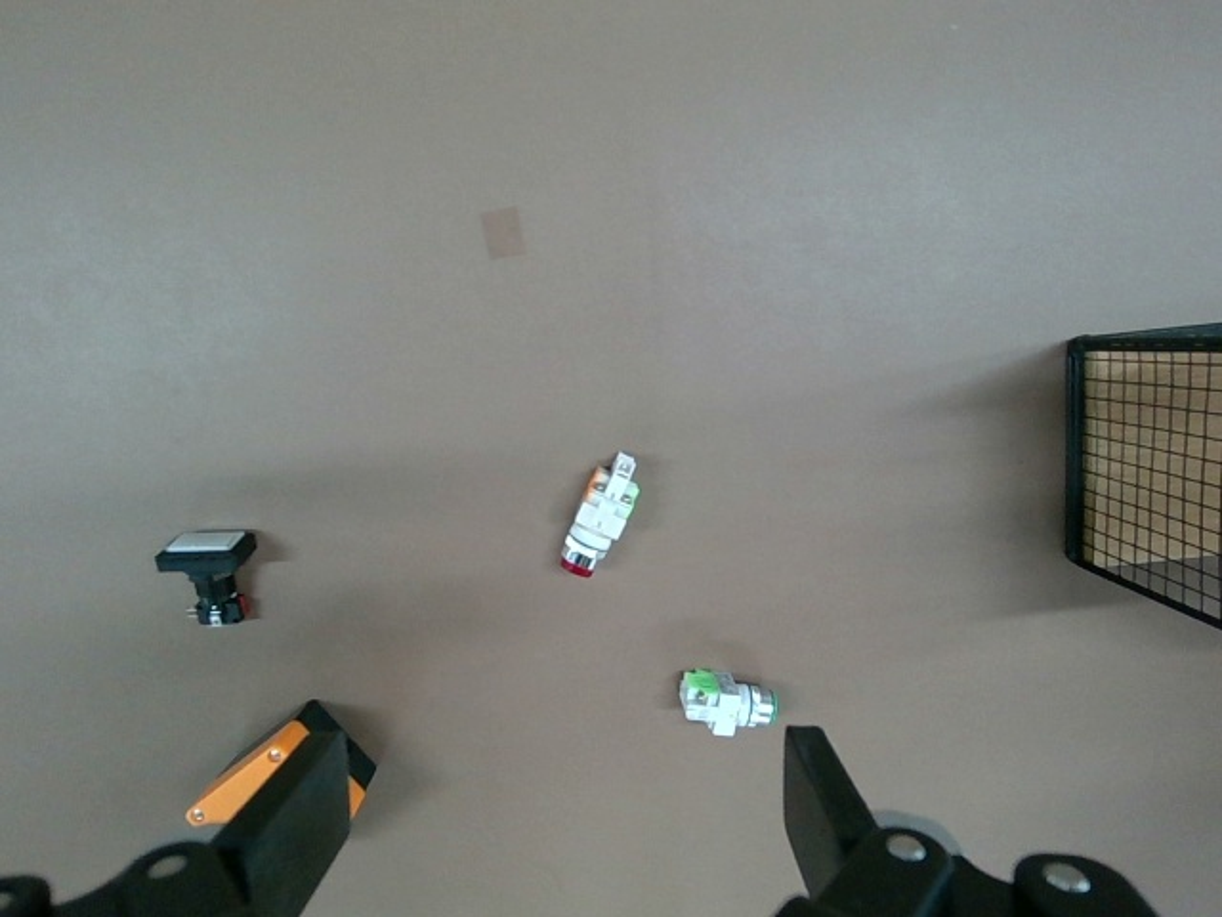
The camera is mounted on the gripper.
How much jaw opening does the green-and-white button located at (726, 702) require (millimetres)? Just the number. 42
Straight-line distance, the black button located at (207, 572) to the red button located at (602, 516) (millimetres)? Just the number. 251
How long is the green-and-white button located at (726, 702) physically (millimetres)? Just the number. 69
